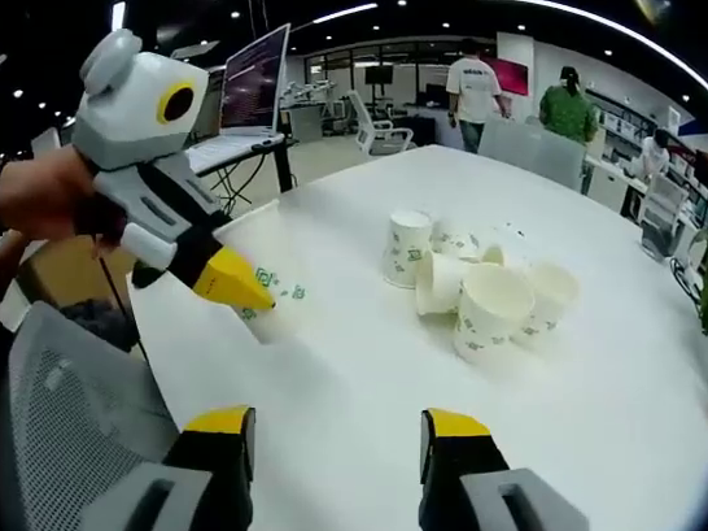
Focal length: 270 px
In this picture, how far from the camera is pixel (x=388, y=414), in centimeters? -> 21.4
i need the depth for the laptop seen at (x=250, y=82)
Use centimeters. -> 47.4
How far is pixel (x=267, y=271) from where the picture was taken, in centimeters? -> 16.6
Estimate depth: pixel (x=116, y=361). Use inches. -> 7.9
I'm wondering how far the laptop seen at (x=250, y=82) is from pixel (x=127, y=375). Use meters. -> 0.597
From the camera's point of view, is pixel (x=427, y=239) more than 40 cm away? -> no
